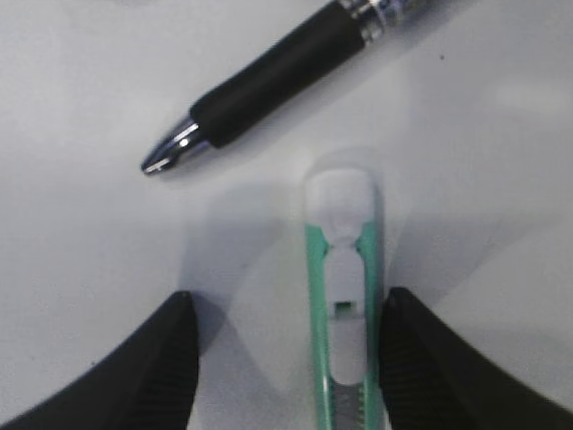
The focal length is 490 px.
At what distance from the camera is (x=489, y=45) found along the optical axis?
0.108 meters

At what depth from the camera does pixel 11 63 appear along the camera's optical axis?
106 millimetres

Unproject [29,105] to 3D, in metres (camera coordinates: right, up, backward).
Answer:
(-0.056, 0.024, -0.108)

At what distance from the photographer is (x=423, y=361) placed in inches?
3.50

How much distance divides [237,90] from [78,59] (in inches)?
1.42

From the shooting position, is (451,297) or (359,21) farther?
(451,297)

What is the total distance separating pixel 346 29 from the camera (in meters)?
0.097

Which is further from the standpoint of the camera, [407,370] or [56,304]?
[56,304]

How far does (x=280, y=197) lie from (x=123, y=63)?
4.5 centimetres

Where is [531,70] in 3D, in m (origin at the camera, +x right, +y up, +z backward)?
(0.055, 0.032, -0.110)

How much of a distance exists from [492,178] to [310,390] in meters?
0.069

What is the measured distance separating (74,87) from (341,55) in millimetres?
58

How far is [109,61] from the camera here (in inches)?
4.19

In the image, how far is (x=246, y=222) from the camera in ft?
0.382

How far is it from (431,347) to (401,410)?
0.073 feet

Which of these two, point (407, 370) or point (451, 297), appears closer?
point (407, 370)

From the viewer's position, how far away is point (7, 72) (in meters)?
0.106

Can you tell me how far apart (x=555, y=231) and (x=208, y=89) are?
89mm

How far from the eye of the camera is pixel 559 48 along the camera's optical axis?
0.109m

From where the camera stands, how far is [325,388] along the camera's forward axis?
0.121 meters

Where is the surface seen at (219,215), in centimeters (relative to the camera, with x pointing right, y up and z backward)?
(-1.6, 0.0, -11.6)
